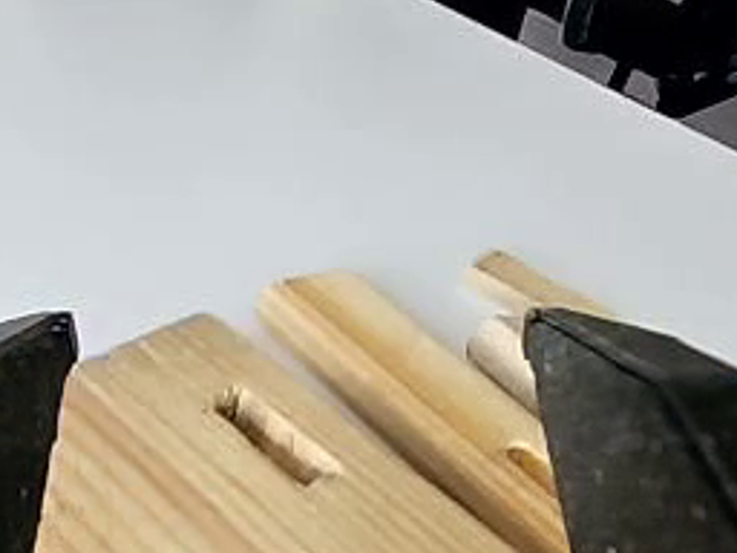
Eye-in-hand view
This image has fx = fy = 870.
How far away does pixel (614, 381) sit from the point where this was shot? 8.1 cm
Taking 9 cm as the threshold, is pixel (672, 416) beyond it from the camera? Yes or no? no
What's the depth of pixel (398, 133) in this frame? 47.9 cm
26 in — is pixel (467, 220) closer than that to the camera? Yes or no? yes
